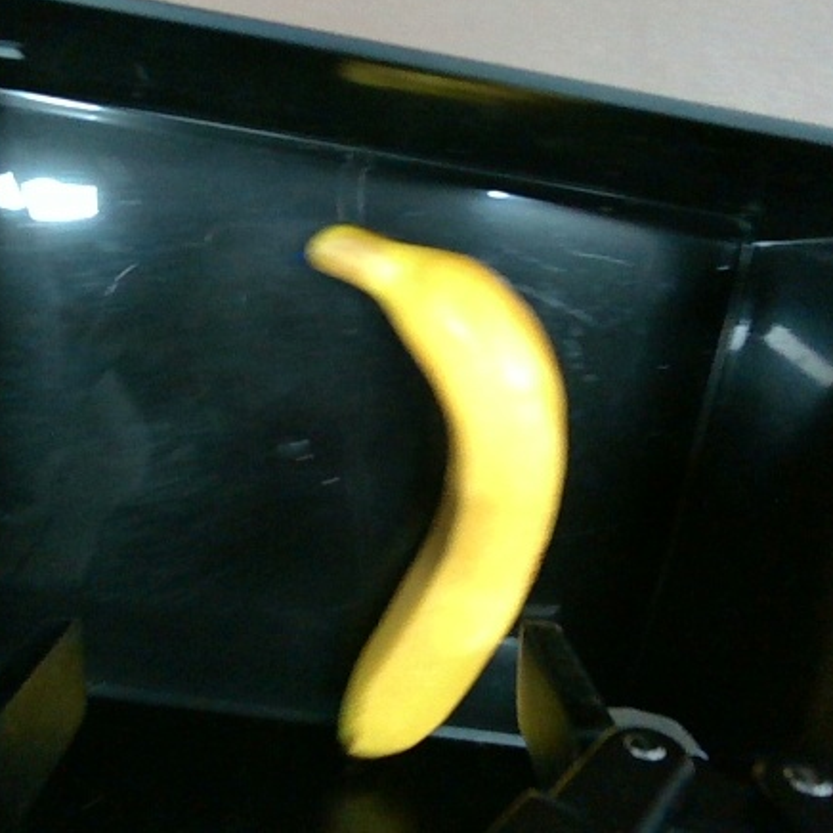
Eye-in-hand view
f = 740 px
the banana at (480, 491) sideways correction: 5 centimeters to the right
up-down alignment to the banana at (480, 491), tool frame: 2 centimeters up
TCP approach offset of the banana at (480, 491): 7 centimeters
